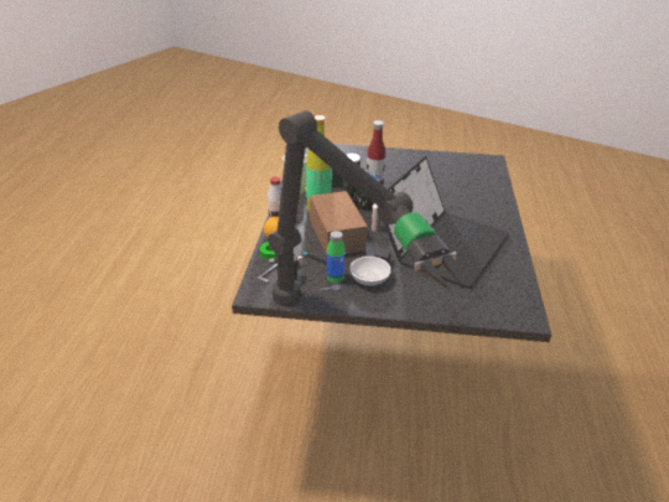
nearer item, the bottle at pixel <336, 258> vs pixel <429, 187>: The bottle at pixel <336, 258>
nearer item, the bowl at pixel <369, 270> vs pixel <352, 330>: The bowl at pixel <369, 270>
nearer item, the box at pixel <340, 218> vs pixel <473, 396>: The box at pixel <340, 218>
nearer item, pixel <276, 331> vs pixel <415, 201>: Pixel <415, 201>
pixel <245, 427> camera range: 1.95 m
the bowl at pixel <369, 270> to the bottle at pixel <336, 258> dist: 0.13 m
